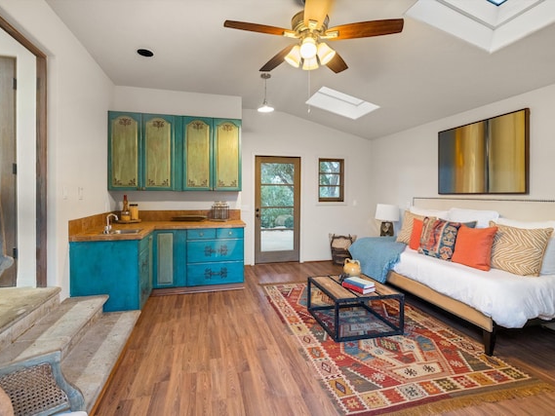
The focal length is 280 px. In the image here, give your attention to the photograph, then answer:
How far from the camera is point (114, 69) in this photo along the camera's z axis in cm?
339

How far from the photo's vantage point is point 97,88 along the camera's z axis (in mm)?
3264

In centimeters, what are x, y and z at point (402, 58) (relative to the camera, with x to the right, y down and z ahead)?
(125, -149, 285)

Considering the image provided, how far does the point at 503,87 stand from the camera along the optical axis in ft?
9.72

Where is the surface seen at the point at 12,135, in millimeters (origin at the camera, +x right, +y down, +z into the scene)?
(-2169, -589, 2288)

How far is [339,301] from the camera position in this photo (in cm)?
242

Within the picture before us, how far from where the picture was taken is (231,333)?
2.62 m

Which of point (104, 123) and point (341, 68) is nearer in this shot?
point (341, 68)

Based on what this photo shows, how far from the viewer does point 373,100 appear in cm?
398

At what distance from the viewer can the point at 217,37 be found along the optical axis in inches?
104

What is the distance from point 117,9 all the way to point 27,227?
6.33 ft

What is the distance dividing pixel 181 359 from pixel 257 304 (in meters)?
1.25

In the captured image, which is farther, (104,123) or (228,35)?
(104,123)

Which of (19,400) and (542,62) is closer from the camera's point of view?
(19,400)

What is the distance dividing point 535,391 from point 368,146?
450 cm

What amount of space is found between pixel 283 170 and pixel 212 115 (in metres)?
1.64

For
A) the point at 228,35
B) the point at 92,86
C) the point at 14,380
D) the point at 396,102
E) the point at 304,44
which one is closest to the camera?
the point at 14,380

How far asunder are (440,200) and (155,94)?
14.3 feet

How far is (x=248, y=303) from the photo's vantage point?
11.0ft

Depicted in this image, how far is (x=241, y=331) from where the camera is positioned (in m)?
2.66

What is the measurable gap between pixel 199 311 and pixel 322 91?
144 inches

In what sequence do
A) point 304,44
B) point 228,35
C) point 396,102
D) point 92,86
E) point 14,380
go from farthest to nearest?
1. point 396,102
2. point 92,86
3. point 228,35
4. point 304,44
5. point 14,380

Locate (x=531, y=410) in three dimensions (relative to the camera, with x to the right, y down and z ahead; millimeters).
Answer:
(1534, 1229, 1733)
